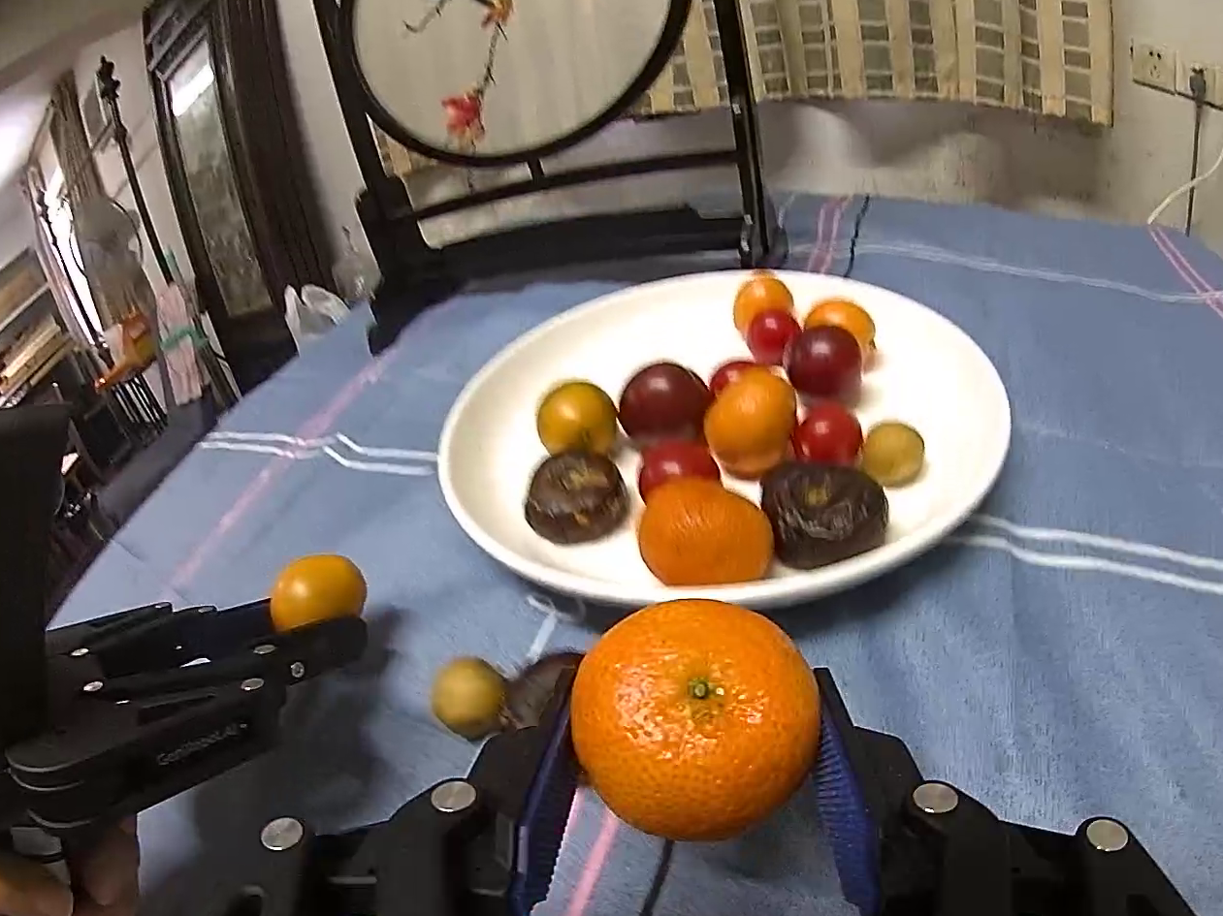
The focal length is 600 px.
(1) Given the white plate at [927, 378], is the mandarin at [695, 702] left or right of it in the image? Answer in JSON.
Solution: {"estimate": "left"}
(2) If the robot picked up the mandarin, which way would it have to carry it in the image to reach the white plate at [927, 378], down or up? Answer in JSON.
Solution: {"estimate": "up"}
(3) Does the mandarin span more than 1.8 cm in width? Answer in JSON.
Solution: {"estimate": true}
(4) If the gripper picked up the white plate at [927, 378], would it bring it closer to the camera or farther from the camera to place it at the mandarin? Answer in JSON.
Solution: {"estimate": "closer"}
